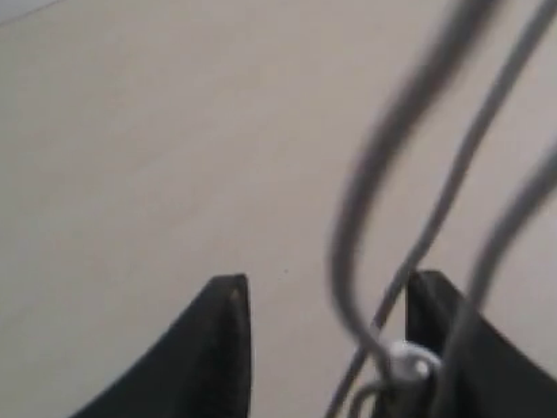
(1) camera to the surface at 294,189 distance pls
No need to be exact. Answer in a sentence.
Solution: The surface at 294,189 sits 0.38 m from the camera.
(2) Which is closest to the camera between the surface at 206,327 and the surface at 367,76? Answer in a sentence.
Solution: Between the surface at 206,327 and the surface at 367,76, the one that comes first in depth is the surface at 206,327.
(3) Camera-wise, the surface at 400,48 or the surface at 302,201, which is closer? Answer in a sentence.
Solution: Of the surface at 400,48 and the surface at 302,201, the shallower in depth is the surface at 302,201.
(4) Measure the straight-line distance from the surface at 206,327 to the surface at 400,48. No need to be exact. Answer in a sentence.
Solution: The surface at 206,327 and the surface at 400,48 are 0.38 m apart.
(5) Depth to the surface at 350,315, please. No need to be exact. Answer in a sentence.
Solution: The surface at 350,315 is at a depth of 0.33 m.
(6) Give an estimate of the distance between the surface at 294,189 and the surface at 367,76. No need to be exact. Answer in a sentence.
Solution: The segment joining the surface at 294,189 and the surface at 367,76 has a length of 0.10 m.
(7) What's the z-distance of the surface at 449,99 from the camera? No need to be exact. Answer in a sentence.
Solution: The camera is separated from the surface at 449,99 by 0.42 m.
